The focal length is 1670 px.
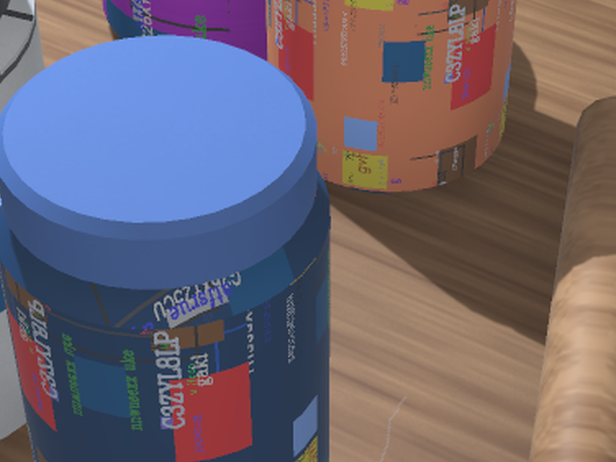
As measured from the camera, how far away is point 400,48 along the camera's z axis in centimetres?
45.8

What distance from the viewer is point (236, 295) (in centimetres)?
28.2

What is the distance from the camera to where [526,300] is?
466 millimetres

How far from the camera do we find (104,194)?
0.27 m

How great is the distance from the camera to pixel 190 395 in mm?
291

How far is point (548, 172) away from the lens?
1.665 feet

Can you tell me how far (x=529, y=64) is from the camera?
0.55 meters

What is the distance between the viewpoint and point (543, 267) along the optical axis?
0.48 metres

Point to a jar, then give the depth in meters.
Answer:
[174,364], 0.285 meters
